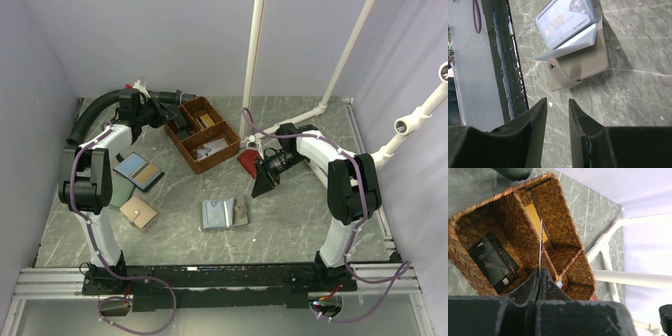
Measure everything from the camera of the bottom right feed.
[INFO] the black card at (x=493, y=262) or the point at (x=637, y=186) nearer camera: The black card at (x=493, y=262)
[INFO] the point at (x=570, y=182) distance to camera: 16.6 inches
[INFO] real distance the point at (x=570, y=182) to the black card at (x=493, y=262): 12.2 inches
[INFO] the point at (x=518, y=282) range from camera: 10.9 inches
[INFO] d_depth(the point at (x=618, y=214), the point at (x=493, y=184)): 18.3 inches
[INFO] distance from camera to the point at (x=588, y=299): 13.1 inches
